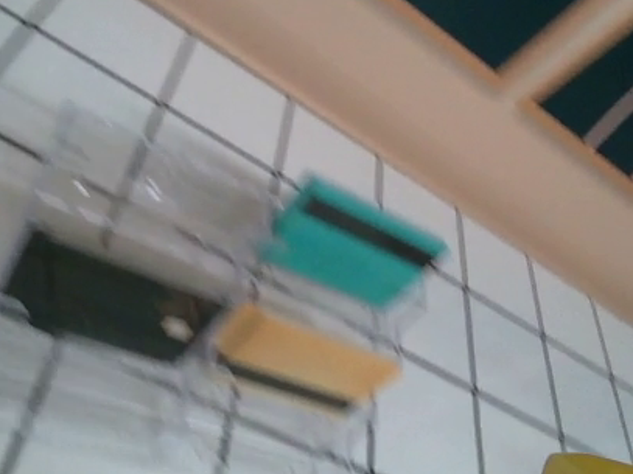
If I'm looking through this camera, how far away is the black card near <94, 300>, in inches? That's 10.0 in.
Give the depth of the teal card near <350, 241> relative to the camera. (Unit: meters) Depth: 0.309 m.
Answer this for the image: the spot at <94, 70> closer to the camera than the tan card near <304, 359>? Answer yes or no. no
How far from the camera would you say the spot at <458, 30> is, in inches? Around 20.3 in.
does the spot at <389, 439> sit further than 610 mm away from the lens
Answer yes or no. no
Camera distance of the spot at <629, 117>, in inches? It's roughly 22.2 in from the lens.
